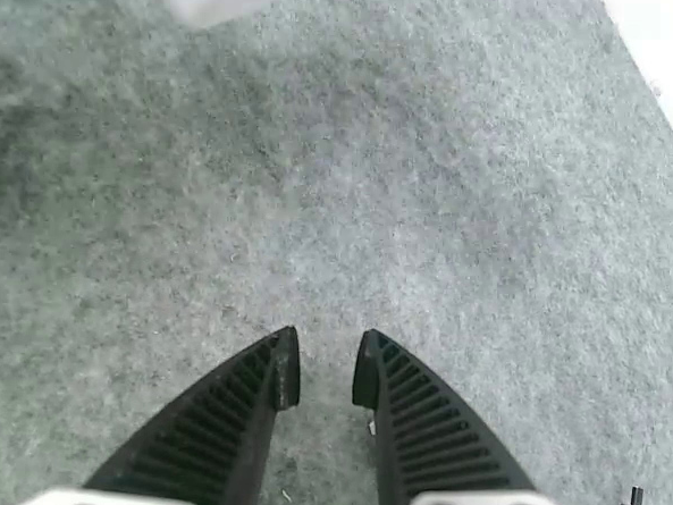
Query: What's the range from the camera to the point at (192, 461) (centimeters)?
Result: 8.3 cm
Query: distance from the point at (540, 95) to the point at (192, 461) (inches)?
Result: 11.4 in
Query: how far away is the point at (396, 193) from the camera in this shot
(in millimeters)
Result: 221 mm
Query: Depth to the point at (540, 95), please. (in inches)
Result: 11.8 in
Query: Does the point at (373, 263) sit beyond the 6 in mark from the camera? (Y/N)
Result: Y
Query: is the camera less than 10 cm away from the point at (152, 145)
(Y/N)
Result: N
